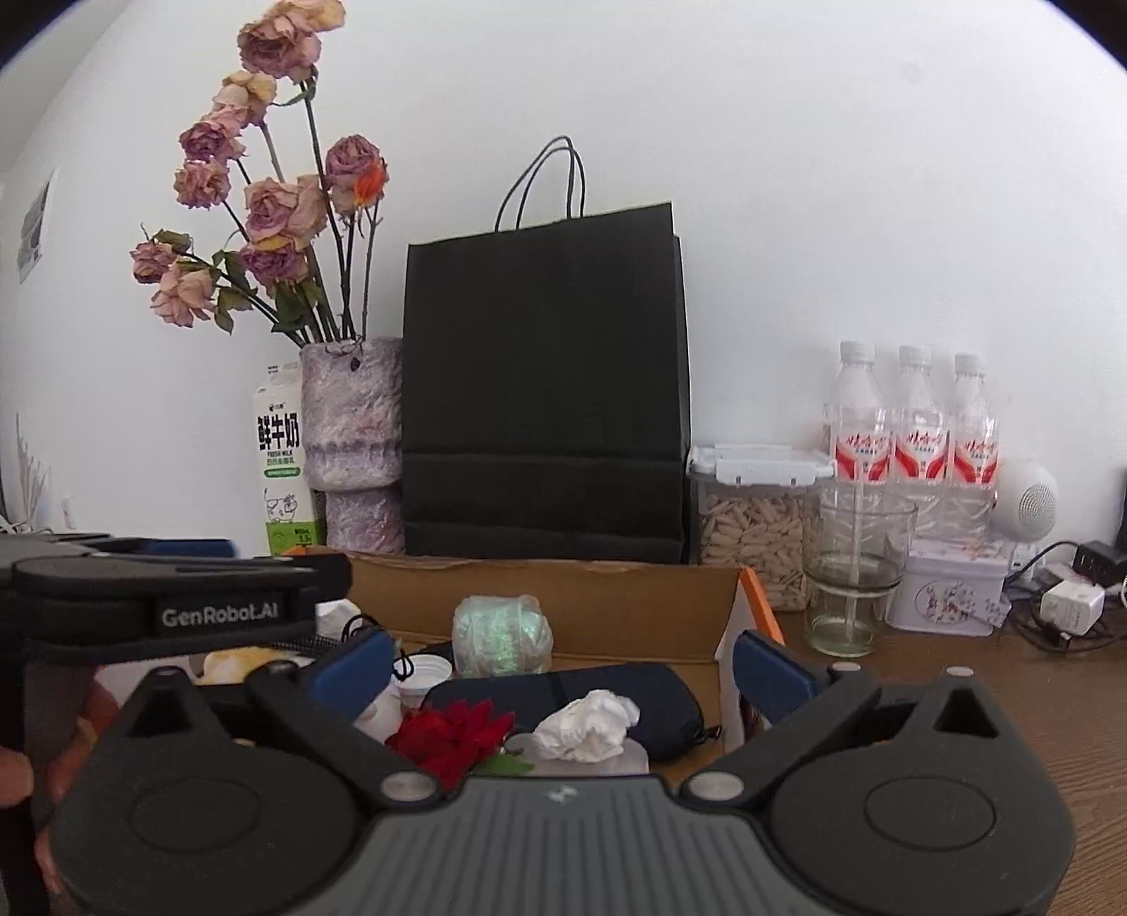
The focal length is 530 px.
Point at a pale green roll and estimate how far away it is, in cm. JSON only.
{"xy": [502, 635], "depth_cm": 28.9}
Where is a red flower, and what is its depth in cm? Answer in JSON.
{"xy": [450, 735], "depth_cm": 18.1}
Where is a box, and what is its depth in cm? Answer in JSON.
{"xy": [564, 598], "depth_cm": 34.1}
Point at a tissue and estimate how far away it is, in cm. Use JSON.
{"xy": [587, 726], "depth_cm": 17.9}
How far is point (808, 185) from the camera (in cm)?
40.6
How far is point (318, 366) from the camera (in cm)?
45.9
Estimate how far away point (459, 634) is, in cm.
30.1
